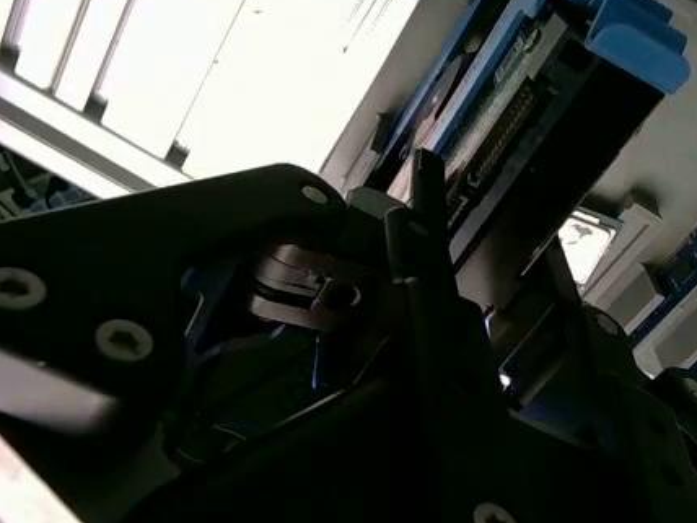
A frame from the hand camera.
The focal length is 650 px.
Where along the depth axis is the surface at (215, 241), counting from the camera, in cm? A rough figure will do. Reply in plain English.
The estimated depth of the surface at (215, 241) from the camera is 9 centimeters.
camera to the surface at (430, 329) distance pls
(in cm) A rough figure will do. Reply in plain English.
Measured from the camera, the surface at (430, 329) is 9 centimeters away.
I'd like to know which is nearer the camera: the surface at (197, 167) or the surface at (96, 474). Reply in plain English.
For the surface at (197, 167) versus the surface at (96, 474), closer to the camera is the surface at (96, 474).
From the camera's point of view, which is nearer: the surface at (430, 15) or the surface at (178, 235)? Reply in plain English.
For the surface at (430, 15) versus the surface at (178, 235), closer to the camera is the surface at (178, 235).
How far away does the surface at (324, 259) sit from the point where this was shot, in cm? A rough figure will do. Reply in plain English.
Seen from the camera, the surface at (324, 259) lies at a depth of 11 centimeters.
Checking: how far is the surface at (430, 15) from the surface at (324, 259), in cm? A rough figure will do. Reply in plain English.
From the surface at (430, 15) to the surface at (324, 259) it is 17 centimeters.
